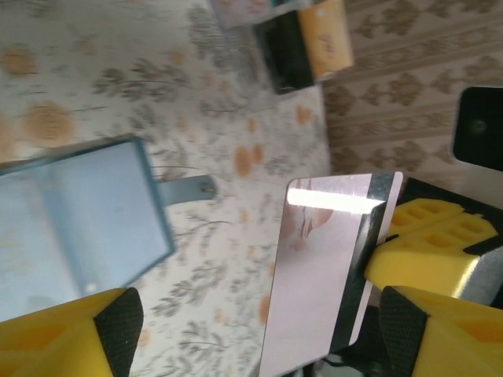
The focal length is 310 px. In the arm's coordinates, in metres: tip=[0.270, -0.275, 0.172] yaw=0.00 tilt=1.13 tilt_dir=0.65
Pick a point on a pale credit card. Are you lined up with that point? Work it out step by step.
Pale credit card: pixel (322, 267)
Going straight down, the gripper lands at: (29, 270)
Gap right in the image ≈ 0.028 m
Gap up in the image ≈ 0.007 m
Image right, in the arm's axes = (cos(yaw), sin(yaw)) = (cos(0.00), sin(0.00)) = (1.000, 0.000)
Image up, in the arm's axes = (-sin(yaw), cos(yaw)) = (0.000, 1.000)
Move = gap right · image right + gap up · image up = 0.028 · (1.000, 0.000) + 0.007 · (0.000, 1.000) = (0.028, 0.007) m
Goal = tip + move = (0.270, -0.275) + (0.028, 0.007) = (0.298, -0.268) m
Distance to move = √(0.028² + 0.007²) = 0.029 m
Lined up (within 0.02 m)? 0.029 ≥ 0.02, so no
